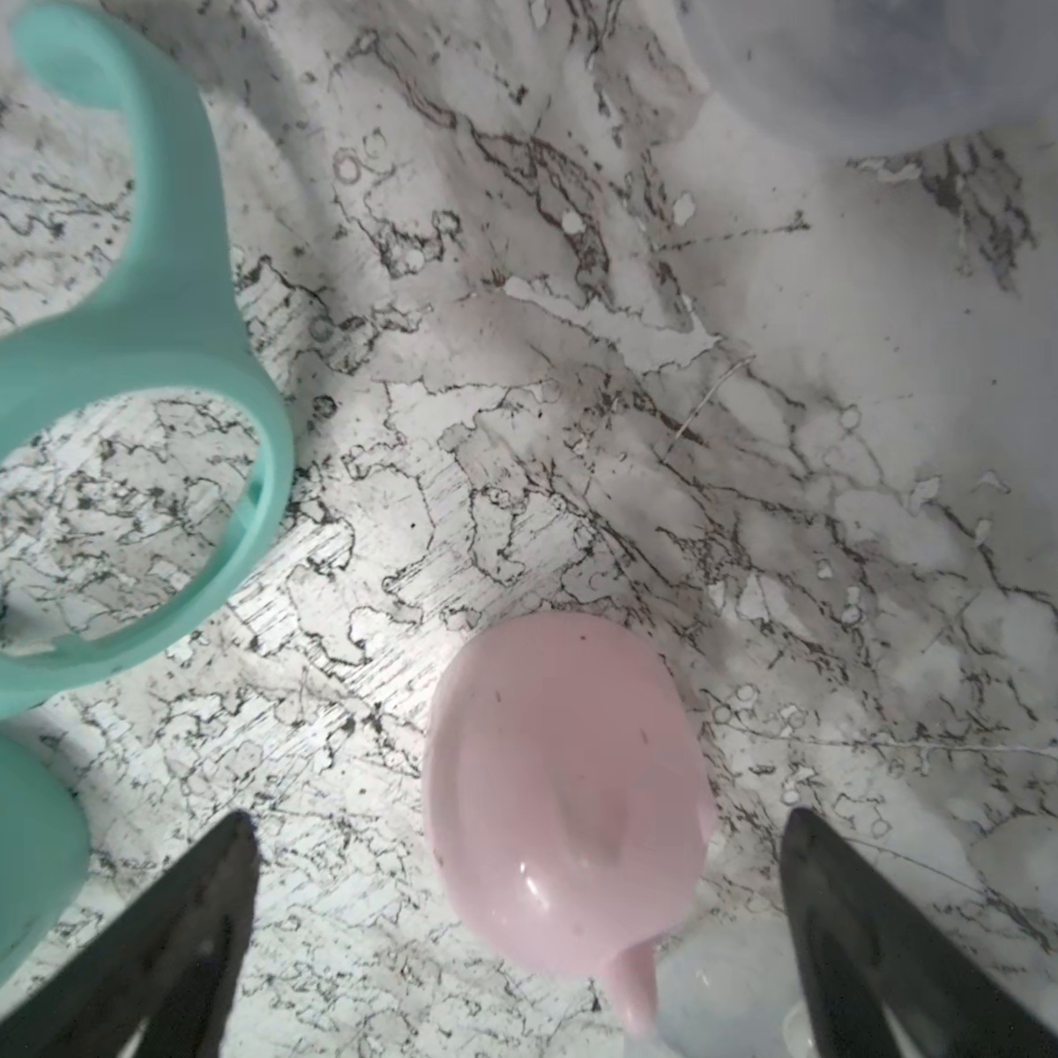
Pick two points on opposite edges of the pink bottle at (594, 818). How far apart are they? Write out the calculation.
Actual span ≈ 5.8 cm
Edge pixels: (425, 766), (704, 853)
Span in pixels = sqrt((704 - 425)^2 + (853 - 766)^2) = 292 px
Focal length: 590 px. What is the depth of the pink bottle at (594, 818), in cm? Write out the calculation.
Depth = focal length * actual span / span in pixels = 590 * 5.8 / 292 = 11.7 cm
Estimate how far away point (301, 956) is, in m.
0.174
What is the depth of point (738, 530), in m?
0.145
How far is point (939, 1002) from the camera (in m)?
0.061
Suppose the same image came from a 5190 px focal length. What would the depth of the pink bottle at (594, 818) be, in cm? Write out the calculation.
Depth = focal length * actual span / span in pixels = 5190 * 5.8 / 292 = 103.1 cm
